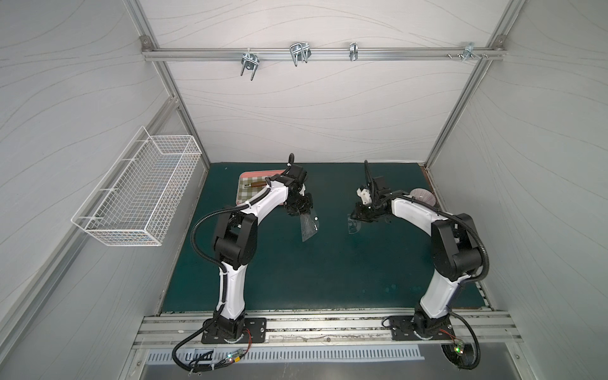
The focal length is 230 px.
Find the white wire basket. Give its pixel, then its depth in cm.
(135, 201), 69.3 cm
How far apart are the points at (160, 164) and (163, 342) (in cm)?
57.5
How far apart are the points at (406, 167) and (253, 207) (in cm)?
96.6
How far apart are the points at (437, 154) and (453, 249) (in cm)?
82.3
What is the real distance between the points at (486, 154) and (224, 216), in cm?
94.5
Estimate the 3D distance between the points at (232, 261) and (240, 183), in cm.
64.7
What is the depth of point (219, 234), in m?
0.553
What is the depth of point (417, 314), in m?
0.672
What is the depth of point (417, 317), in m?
0.673
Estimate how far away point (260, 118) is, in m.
1.059
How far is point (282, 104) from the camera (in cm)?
99.5
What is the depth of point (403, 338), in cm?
74.2
